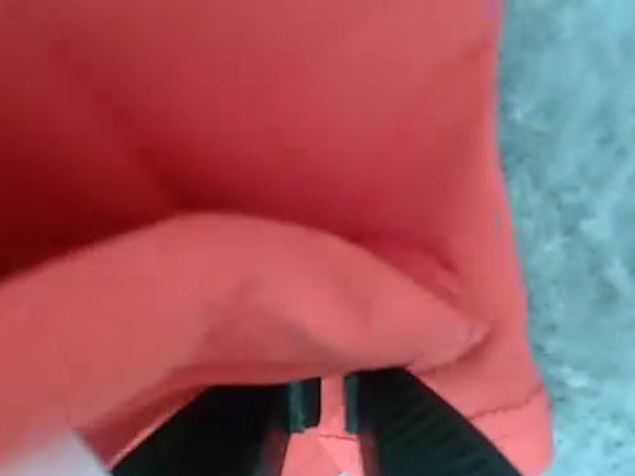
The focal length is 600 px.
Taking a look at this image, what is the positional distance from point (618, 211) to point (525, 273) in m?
0.019

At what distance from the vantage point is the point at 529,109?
96 mm

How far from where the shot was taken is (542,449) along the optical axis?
0.132 metres

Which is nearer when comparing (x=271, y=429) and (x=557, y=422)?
(x=271, y=429)

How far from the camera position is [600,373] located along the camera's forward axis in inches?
4.79

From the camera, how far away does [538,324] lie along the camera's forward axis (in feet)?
0.382

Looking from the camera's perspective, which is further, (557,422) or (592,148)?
(557,422)

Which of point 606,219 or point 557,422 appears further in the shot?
point 557,422

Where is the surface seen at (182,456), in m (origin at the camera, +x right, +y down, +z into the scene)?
(-0.020, 0.033, 0.093)

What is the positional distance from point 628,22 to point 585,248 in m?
0.039

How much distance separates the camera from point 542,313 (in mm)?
116

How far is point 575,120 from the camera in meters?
0.096

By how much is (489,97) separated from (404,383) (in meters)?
0.055

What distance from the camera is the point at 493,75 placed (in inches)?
3.70

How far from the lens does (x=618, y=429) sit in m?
0.129

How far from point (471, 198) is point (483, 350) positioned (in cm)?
3.4

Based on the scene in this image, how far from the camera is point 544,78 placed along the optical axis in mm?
94

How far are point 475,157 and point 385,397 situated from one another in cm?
4.7

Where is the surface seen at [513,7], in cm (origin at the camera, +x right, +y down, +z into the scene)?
(2.9, -3.4, 8.9)

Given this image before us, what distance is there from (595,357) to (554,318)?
14mm

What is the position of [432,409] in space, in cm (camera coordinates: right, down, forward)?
(2.0, 3.0, 10.5)
